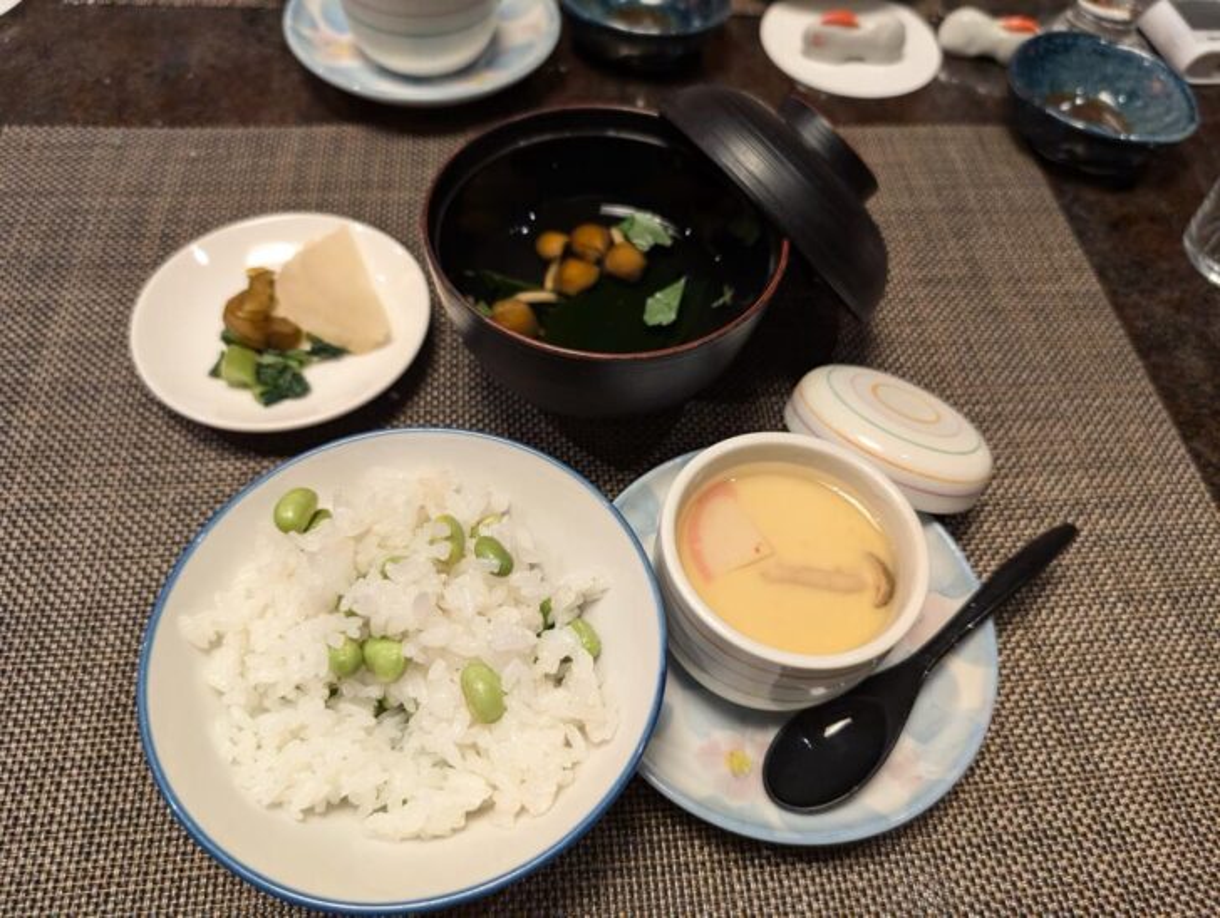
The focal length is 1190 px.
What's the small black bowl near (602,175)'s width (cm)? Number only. 11.4
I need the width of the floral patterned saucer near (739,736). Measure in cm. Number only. 11.3
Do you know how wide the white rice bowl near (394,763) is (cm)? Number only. 14.0
